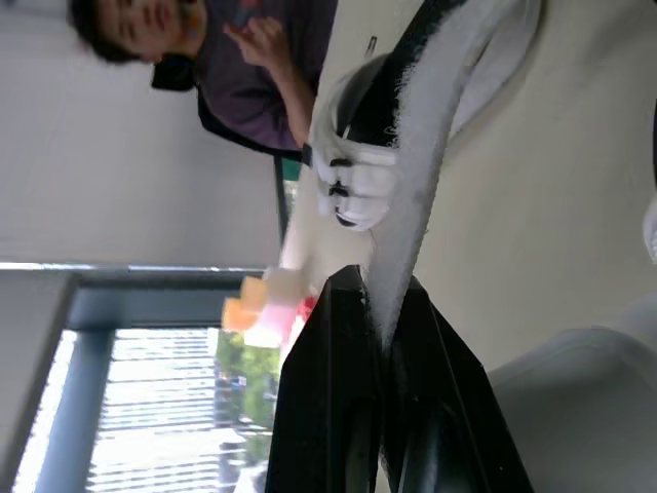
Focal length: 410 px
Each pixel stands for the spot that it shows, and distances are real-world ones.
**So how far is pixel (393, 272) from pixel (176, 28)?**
The real-world distance between pixel (393, 272) and pixel (176, 28) is approximately 96.1 centimeters.

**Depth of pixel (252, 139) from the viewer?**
Measured from the camera, pixel (252, 139) is 91.6 centimeters away.

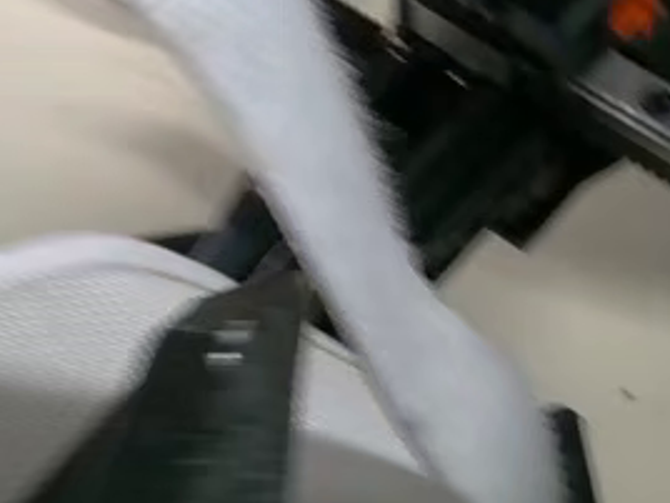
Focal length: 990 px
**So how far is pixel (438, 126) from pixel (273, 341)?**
The real-world distance between pixel (438, 126) and pixel (273, 341) is approximately 8.5 centimeters.

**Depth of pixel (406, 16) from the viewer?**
Measured from the camera, pixel (406, 16) is 16.5 centimeters away.

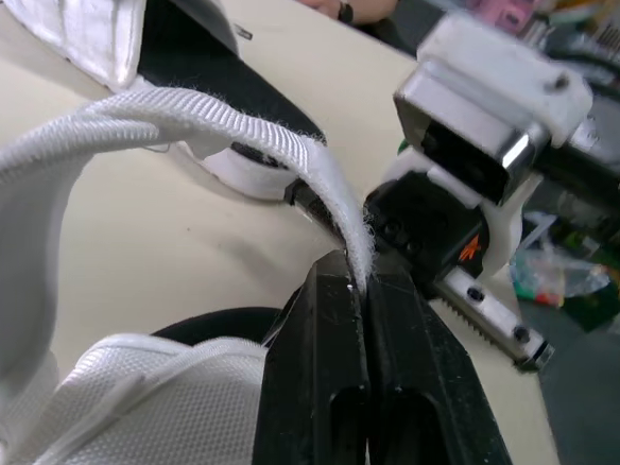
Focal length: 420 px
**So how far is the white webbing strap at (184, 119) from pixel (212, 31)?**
The real-world distance between the white webbing strap at (184, 119) and pixel (212, 31) is approximately 25.9 centimeters.

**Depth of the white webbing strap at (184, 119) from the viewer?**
Measured from the camera, the white webbing strap at (184, 119) is 6.8 centimeters away.

